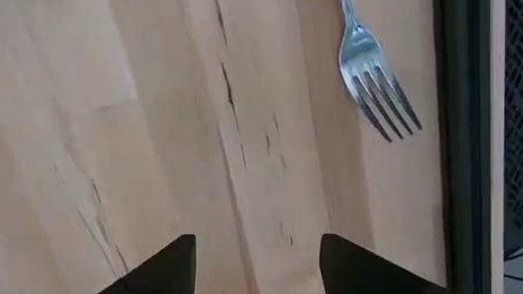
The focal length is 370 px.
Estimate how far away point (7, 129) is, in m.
0.224
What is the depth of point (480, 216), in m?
0.245
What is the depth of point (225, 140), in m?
0.234
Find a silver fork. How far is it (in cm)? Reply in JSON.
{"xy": [370, 79], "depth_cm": 22.4}
